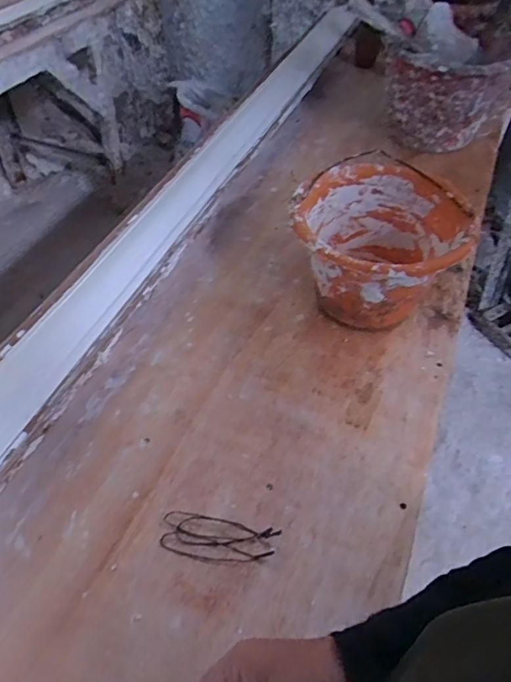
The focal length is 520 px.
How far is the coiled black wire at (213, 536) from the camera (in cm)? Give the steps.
Endpoints: (163, 533), (274, 552)
True span ~ 12.5 cm
Span in pixels = sqrt((274 - 163)**2 + (552 - 533)**2) = 113 px
Distance = focal length * true span / span in pixels = 520 * 12.5 / 113 = 57.5 cm
